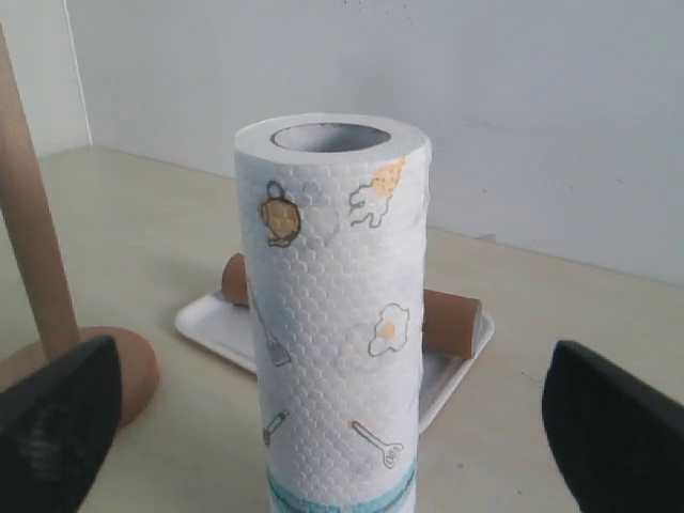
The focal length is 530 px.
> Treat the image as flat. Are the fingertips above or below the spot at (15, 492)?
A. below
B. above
B
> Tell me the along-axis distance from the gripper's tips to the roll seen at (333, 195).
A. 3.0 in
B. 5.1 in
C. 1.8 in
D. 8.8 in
A
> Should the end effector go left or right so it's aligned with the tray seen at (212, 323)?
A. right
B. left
B
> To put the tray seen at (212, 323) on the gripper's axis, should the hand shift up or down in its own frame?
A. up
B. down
B
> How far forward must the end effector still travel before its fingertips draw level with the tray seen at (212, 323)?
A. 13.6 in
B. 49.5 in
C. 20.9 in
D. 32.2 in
A
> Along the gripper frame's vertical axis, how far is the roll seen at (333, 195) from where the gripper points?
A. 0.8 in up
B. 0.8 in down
A
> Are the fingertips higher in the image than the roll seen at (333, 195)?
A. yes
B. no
B
